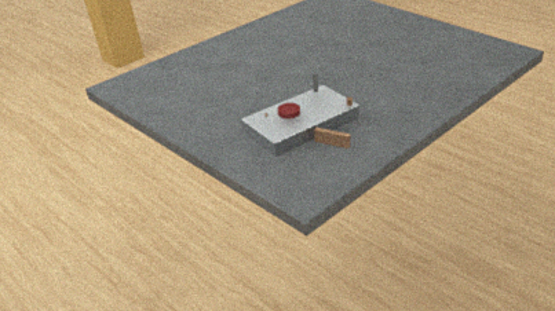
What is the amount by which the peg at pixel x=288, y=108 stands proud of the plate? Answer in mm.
11 mm
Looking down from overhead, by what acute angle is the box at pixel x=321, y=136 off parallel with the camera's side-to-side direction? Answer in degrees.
27°
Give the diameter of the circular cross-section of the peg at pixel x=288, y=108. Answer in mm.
46 mm
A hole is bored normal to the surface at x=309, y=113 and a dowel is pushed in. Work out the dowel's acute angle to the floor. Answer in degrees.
90°
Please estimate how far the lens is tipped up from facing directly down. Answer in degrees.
55°
